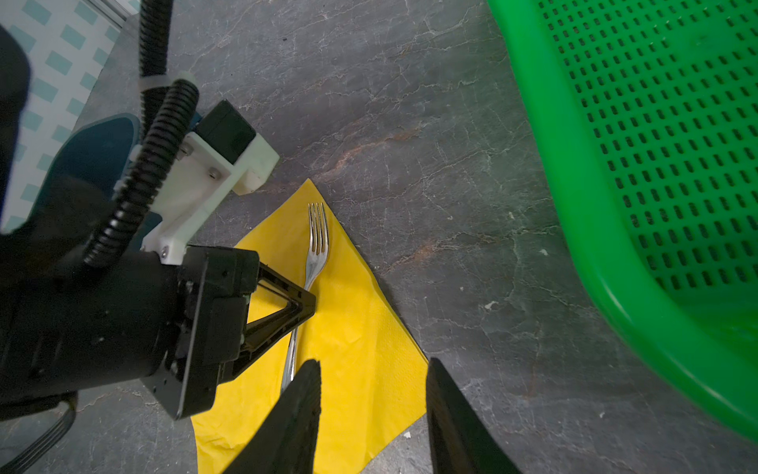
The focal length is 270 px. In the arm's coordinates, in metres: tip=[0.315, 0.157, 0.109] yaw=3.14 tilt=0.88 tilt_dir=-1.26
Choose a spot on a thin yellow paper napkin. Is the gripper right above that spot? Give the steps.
Thin yellow paper napkin: pixel (356, 336)
Spot straight below the gripper: (420, 356)
Offset right in the picture ≈ -0.047 m
Offset up in the picture ≈ 0.012 m
Picture right, in the arm's axes = (cos(yaw), sin(yaw)) = (cos(3.14), sin(3.14)) = (-1.000, 0.002)
Picture up, in the arm's axes = (-sin(yaw), cos(yaw)) = (-0.002, -1.000)
Move = offset right × picture right + offset up × picture up = -0.047 × (-1.000, 0.002) + 0.012 × (-0.002, -1.000) = (0.047, -0.012) m
New position = tip + move = (0.315, 0.157) + (0.047, -0.012) = (0.362, 0.145) m
Distance to move = √(0.047² + (-0.012)²) = 0.049 m
Lined up (within 0.02 m)? 0.049 ≥ 0.02, so no
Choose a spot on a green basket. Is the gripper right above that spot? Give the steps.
Green basket: pixel (638, 76)
Spot straight below the gripper: (420, 356)
Offset right in the picture ≈ 0.159 m
Offset up in the picture ≈ 0.161 m
Picture right, in the arm's axes = (cos(yaw), sin(yaw)) = (cos(3.14), sin(3.14)) = (-1.000, 0.002)
Picture up, in the arm's axes = (-sin(yaw), cos(yaw)) = (-0.002, -1.000)
Move = offset right × picture right + offset up × picture up = 0.159 × (-1.000, 0.002) + 0.161 × (-0.002, -1.000) = (-0.159, -0.161) m
New position = tip + move = (0.315, 0.157) + (-0.159, -0.161) = (0.156, -0.004) m
Distance to move = √((-0.159)² + (-0.161)²) = 0.226 m
Lined up (within 0.02 m)? 0.226 ≥ 0.02, so no
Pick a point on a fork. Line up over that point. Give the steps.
Fork: pixel (317, 216)
Spot straight below the gripper: (420, 356)
Offset right in the picture ≈ -0.085 m
Offset up in the picture ≈ 0.108 m
Picture right, in the arm's axes = (cos(yaw), sin(yaw)) = (cos(3.14), sin(3.14)) = (-1.000, 0.002)
Picture up, in the arm's axes = (-sin(yaw), cos(yaw)) = (-0.002, -1.000)
Move = offset right × picture right + offset up × picture up = -0.085 × (-1.000, 0.002) + 0.108 × (-0.002, -1.000) = (0.085, -0.108) m
New position = tip + move = (0.315, 0.157) + (0.085, -0.108) = (0.400, 0.049) m
Distance to move = √(0.085² + (-0.108)²) = 0.137 m
Lined up before moving (within 0.02 m)? 0.137 ≥ 0.02, so no
